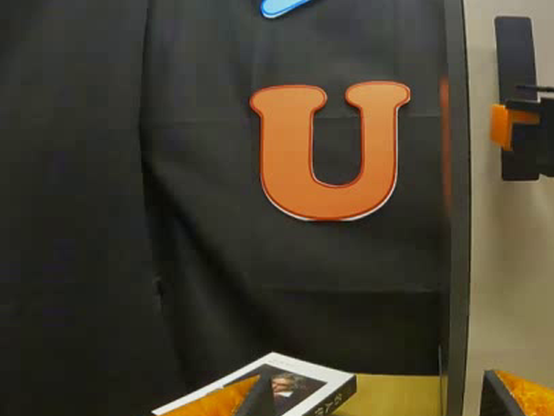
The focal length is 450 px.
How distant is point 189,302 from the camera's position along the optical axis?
941 mm

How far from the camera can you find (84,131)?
0.769m

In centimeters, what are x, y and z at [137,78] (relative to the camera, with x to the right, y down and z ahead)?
(-30.0, -29.0, 84.1)

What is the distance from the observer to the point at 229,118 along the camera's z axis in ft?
2.821

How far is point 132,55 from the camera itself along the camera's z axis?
2.705 ft

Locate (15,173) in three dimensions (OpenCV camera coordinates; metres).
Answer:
(-0.473, -0.060, 0.679)

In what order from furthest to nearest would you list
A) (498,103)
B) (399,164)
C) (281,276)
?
1. (281,276)
2. (399,164)
3. (498,103)

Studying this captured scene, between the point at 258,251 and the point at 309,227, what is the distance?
12.1 centimetres

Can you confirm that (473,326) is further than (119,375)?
No

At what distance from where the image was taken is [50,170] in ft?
2.381

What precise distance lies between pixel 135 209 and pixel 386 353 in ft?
1.938

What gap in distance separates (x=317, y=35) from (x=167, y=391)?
0.928m

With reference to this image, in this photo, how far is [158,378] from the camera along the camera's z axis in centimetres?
89.5

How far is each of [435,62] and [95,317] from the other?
2.820 ft

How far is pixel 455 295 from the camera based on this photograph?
1.105 feet

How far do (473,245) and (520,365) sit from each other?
141 millimetres

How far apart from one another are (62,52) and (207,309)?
25.91 inches

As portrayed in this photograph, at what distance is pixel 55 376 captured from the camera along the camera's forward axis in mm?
730

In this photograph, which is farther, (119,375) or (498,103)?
(119,375)

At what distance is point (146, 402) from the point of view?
2.848 feet

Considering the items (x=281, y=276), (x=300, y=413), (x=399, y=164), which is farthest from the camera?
(x=281, y=276)

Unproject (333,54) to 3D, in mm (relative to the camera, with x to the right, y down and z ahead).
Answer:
(99, -336, 793)
